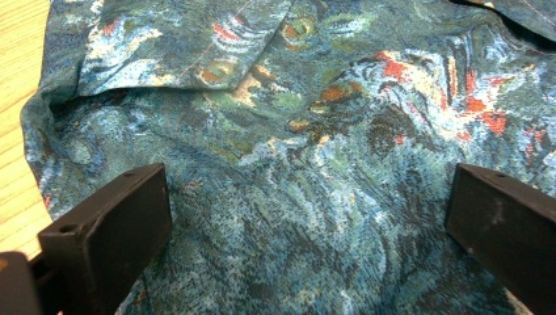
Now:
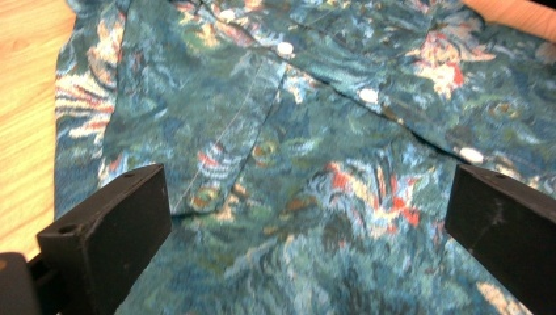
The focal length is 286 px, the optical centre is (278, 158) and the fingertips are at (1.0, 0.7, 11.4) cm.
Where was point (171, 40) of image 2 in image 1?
out of view
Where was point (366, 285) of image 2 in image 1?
[433, 192]
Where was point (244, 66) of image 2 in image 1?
out of view
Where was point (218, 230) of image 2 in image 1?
[234, 110]
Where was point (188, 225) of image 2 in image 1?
[198, 106]
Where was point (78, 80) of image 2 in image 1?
out of view
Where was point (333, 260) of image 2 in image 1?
[384, 162]
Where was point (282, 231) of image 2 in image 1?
[314, 128]
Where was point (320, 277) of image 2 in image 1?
[364, 183]
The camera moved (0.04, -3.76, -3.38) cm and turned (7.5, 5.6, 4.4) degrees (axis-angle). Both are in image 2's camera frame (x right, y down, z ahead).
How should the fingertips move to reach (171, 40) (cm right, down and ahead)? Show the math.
Same point in image 1: out of view, so can't triangulate
Estimated depth ≈ 19.7 cm
Right of the camera = (x − centre x) × depth ÷ focal length = (171 − 278) × 19.7 ÷ 286 = -7.4 cm
Down from the camera = (y − centre y) × depth ÷ focal length = (40 − 158) × 19.7 ÷ 286 = -8.1 cm
Offset = (right, down, depth) − fingertips = (-7.4, -8.1, 19.7) − (1.0, 0.7, 11.4) = (-8.4, -8.8, 8.3) cm
Between the fingers? no
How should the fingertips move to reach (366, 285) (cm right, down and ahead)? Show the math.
Same point in image 1: (433, 192)
Lens distortion: small
With the camera's turn undone = (433, 192) rotated by (-7.5, -5.6, -4.4) degrees = (405, 217)
Parallax in y = 217 − 285 = -68 px
Pixels from centre = 217 − 158 = 59 px
Depth = (focal length × move down − pixels from centre × move ahead) ÷ parallax = (286 × (-3.76) − 59 × (-3.38)) ÷ (-68) = (-1075.36 − (-199.42)) ÷ (-68) = -875.94 ÷ (-68) = 12.9 cm
Right of the camera = (x − centre x) × depth ÷ focal length = (366 − 278) × 12.9 ÷ 286 = 4.0 cm
Down from the camera = (y − centre y) × depth ÷ focal length = (285 − 158) × 12.9 ÷ 286 = 5.7 cm
Offset = (right, down, depth) − fingertips = (4.0, 5.7, 12.9) − (1.0, 0.7, 11.4) = (3.0, 5.0, 1.5) cm
Between the fingers? no
